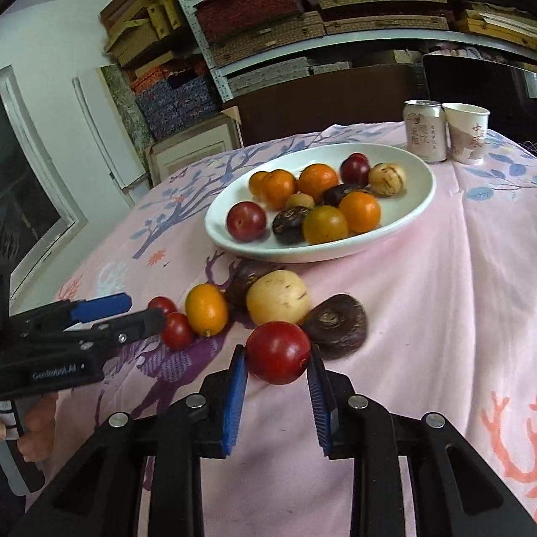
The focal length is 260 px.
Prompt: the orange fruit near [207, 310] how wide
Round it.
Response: Somewhere near 0.03 meters.

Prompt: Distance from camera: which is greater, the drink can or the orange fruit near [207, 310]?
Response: It's the drink can.

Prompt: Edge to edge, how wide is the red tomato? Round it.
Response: Just about 0.03 meters.

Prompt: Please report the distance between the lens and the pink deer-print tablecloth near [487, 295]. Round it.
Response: It's about 0.14 meters away.

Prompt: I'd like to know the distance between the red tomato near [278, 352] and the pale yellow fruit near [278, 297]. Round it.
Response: ~0.06 meters

